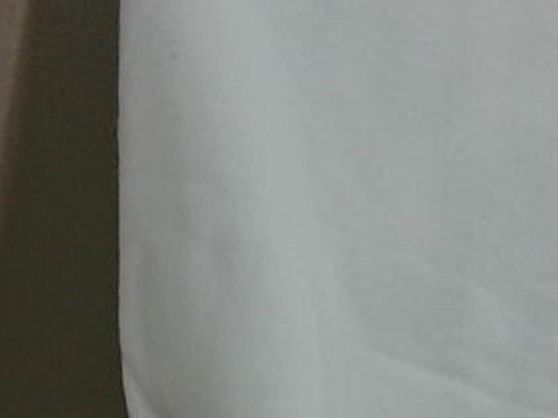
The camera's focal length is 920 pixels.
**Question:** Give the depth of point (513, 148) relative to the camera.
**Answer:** 26.0 centimeters

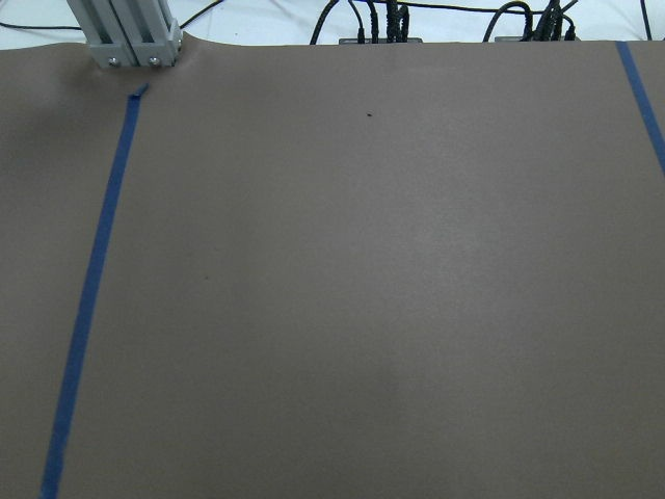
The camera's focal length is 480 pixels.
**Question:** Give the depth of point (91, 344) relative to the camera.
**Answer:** 29.3 centimeters

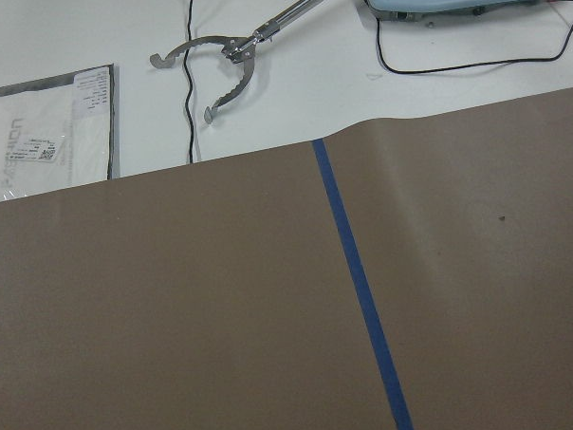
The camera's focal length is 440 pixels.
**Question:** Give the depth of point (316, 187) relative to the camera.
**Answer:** 37.1 centimeters

